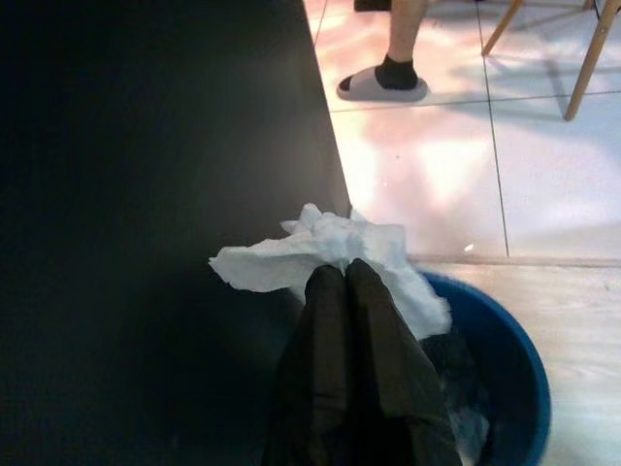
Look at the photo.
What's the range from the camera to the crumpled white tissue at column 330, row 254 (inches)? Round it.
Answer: 4
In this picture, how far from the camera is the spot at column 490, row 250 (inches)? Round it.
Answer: 32
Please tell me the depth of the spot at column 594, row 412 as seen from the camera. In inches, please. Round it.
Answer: 25
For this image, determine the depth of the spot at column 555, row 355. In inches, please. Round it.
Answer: 27
